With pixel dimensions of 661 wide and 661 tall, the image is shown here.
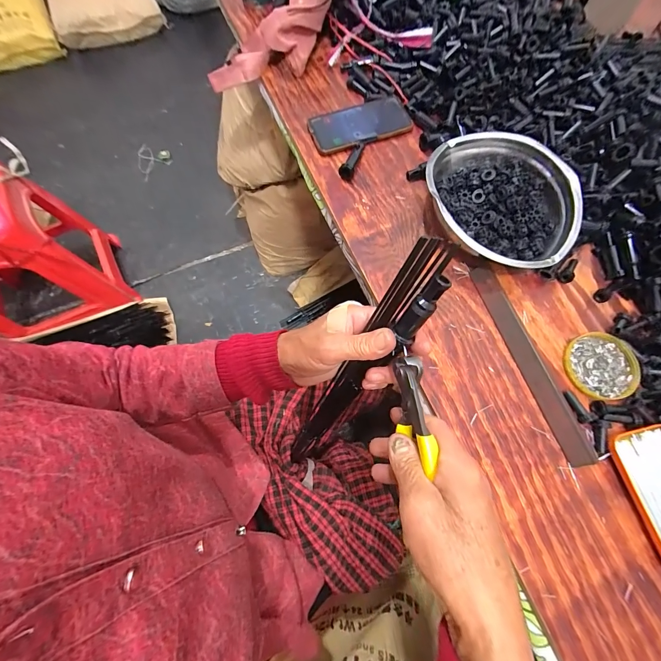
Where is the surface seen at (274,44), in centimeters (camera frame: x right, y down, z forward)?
(-9.6, -48.7, 55.1)

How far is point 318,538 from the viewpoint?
1.436 feet

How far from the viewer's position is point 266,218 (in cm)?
111.3

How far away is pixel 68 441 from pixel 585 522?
493 millimetres

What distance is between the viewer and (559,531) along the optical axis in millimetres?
356

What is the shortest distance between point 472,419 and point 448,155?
379mm

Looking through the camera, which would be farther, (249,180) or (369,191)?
(249,180)

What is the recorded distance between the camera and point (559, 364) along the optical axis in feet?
1.36

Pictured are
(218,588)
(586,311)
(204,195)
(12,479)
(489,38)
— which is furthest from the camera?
(204,195)

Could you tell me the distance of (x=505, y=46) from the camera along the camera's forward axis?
20.39 inches

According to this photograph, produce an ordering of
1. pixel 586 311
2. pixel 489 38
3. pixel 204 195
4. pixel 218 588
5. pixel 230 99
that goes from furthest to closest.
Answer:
1. pixel 204 195
2. pixel 230 99
3. pixel 489 38
4. pixel 586 311
5. pixel 218 588

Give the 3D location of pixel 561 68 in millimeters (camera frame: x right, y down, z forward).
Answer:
(374, -423, 522)

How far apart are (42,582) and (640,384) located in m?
0.57

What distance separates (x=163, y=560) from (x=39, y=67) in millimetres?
2734

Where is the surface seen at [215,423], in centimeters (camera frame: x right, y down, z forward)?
(-17.4, 14.0, 48.6)

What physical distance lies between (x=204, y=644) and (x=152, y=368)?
0.743ft

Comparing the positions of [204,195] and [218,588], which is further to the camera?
[204,195]

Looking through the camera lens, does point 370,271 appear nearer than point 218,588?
No

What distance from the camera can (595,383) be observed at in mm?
405

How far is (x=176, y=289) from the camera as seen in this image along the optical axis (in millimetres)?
1301

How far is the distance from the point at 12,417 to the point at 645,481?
0.59m

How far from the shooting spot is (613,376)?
0.41 m

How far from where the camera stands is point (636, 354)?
40.8cm
